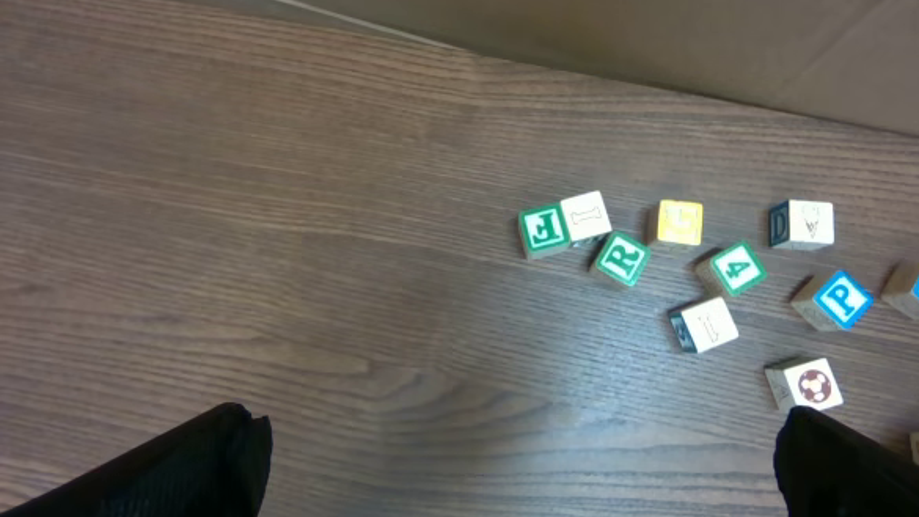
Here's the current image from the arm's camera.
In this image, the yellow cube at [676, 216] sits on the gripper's right.
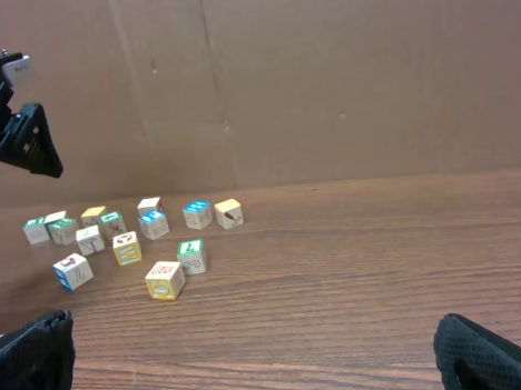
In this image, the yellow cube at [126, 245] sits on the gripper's left.
